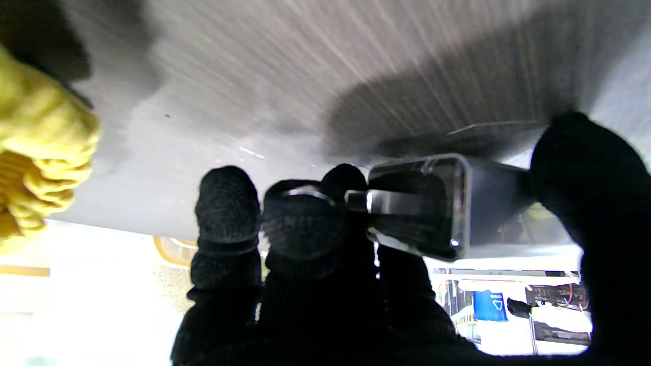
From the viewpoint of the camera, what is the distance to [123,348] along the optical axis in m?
0.40

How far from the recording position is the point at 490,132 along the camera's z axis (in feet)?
0.30

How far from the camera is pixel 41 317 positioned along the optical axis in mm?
332

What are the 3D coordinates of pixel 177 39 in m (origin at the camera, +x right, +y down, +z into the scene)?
(-0.035, -0.032, 0.062)

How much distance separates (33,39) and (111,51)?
0.69 inches

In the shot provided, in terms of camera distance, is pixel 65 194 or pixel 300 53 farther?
pixel 65 194

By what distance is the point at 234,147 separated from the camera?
0.11m

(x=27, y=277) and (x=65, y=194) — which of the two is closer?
(x=65, y=194)

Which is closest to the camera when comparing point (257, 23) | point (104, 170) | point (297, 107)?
point (257, 23)

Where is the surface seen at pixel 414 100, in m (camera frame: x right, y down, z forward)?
(0.023, -0.022, 0.079)

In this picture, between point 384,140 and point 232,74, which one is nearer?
point 232,74

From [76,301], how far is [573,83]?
1.740 feet

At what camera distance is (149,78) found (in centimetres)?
7.5

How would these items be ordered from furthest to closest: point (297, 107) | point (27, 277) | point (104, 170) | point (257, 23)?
point (27, 277) → point (104, 170) → point (297, 107) → point (257, 23)

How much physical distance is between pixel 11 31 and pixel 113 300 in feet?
1.53

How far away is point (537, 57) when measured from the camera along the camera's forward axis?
6.1 centimetres

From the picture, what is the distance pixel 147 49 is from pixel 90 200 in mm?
219

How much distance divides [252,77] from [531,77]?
69mm

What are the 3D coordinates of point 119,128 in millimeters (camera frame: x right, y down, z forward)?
(-79, -19, 103)

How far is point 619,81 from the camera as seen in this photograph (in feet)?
0.22

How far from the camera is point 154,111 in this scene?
0.09 metres

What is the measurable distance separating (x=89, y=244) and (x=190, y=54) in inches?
18.07

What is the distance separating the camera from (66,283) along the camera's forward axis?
358 mm
